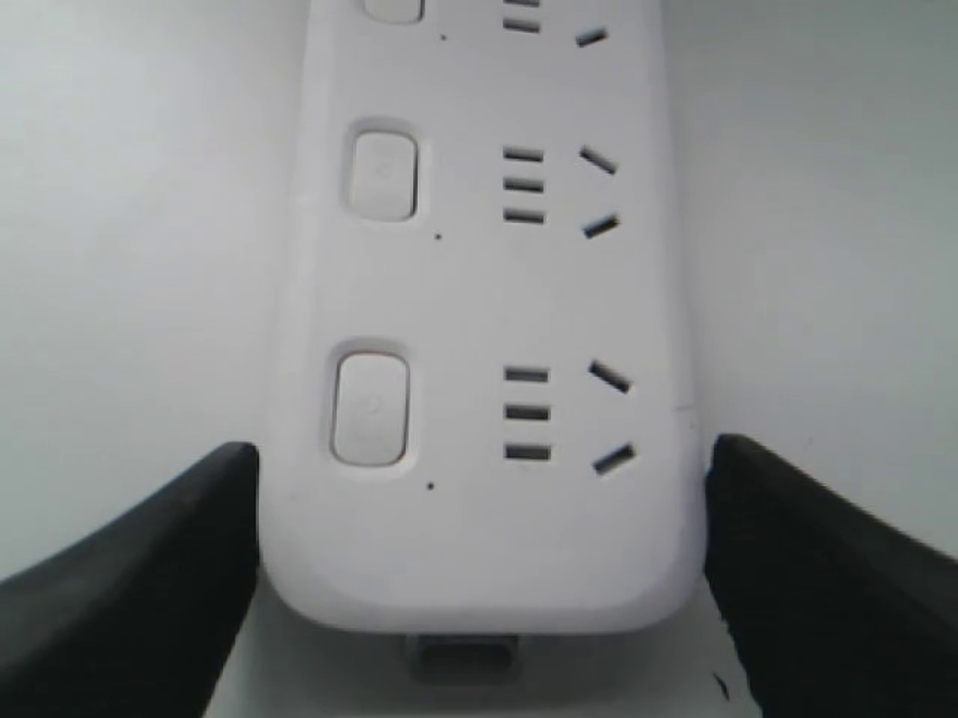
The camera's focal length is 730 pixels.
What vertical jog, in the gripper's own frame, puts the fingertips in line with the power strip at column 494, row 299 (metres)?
up by 0.03 metres
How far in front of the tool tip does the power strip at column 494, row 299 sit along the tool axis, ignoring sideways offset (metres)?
0.02 metres
